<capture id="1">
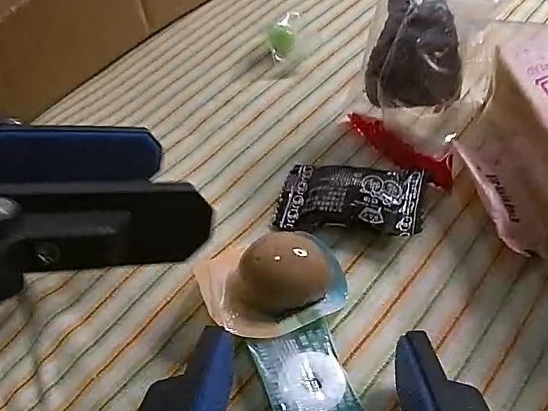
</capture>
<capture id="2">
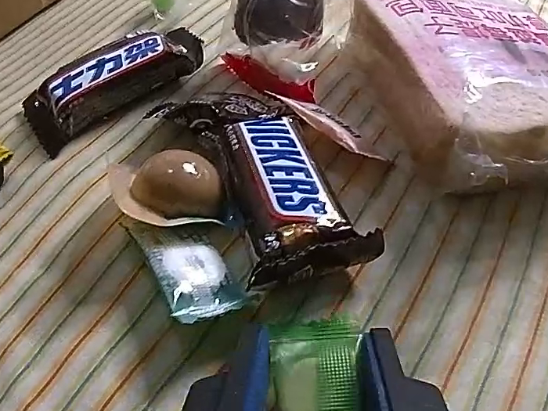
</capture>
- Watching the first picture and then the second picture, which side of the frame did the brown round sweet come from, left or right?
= right
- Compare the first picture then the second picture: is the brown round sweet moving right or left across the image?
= left
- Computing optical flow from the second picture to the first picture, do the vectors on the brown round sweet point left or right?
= right
